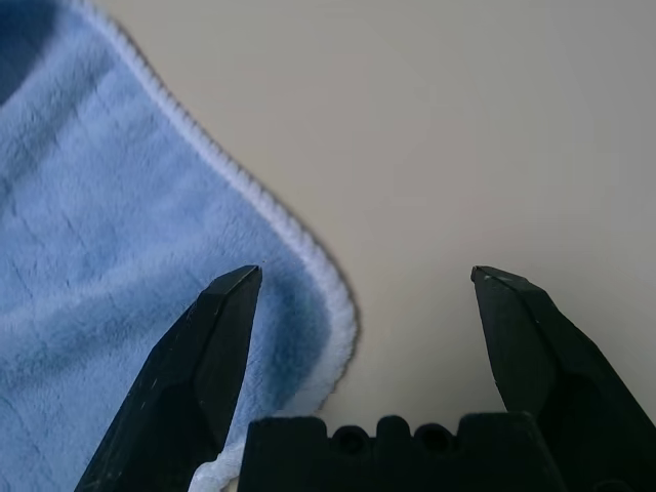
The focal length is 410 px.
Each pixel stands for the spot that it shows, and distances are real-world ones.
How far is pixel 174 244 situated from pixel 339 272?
66mm

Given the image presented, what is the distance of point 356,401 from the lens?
0.145m

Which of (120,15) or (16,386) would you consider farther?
(120,15)

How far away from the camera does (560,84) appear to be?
18.2cm

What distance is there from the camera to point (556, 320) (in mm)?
89

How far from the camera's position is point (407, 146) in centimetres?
17.5

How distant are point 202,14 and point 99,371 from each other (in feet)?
0.569

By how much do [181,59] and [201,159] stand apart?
0.062 metres

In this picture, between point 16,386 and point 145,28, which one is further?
point 145,28

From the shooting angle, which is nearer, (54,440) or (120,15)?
(54,440)

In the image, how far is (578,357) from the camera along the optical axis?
0.079 metres

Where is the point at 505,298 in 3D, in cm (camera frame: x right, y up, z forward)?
(4.8, -1.4, 10.3)

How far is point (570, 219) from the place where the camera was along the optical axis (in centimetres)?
16.2

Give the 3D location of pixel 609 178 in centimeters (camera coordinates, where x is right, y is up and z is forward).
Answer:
(12.1, 2.8, 16.7)

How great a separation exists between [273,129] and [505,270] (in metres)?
0.114

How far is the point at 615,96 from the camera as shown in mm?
179

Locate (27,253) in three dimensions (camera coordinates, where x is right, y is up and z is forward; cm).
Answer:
(-11.7, -0.3, 15.9)

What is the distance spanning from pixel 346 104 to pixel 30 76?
14.4cm

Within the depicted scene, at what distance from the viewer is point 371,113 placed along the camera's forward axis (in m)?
0.181

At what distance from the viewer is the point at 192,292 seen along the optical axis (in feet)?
0.495
